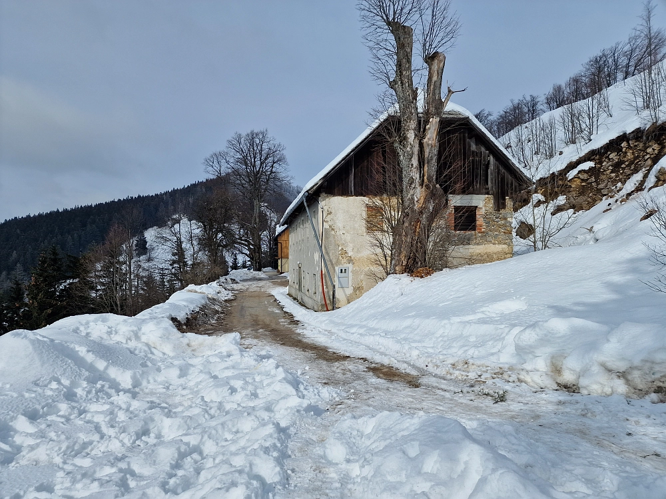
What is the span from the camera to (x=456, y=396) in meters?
4.30

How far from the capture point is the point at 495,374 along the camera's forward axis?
16.1 feet

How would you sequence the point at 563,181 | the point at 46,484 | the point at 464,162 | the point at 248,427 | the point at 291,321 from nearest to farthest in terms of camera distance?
the point at 46,484 → the point at 248,427 → the point at 291,321 → the point at 464,162 → the point at 563,181

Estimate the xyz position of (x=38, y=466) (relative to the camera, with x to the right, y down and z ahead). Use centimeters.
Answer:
(-236, 173, 291)

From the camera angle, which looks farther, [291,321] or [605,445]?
[291,321]

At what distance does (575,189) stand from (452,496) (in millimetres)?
27068

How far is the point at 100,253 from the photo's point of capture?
33.2 meters

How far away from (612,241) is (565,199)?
17911 millimetres

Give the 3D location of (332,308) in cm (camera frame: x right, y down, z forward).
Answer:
(-1, 229, 1409)

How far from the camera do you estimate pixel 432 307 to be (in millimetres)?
8414

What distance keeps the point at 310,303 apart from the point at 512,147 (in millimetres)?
39666

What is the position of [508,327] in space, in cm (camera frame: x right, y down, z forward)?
(277, 124, 574)

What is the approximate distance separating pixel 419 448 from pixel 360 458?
1.75 ft

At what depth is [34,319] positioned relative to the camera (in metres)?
29.6

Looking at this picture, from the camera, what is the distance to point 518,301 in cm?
675

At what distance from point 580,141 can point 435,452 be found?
38.1m

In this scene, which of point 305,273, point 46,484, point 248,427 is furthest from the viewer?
point 305,273

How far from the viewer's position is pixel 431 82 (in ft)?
39.0

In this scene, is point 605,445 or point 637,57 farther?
point 637,57

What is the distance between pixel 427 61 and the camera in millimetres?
12102

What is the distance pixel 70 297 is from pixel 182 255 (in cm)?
1012

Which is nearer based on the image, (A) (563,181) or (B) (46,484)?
(B) (46,484)

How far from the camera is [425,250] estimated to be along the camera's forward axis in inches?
468
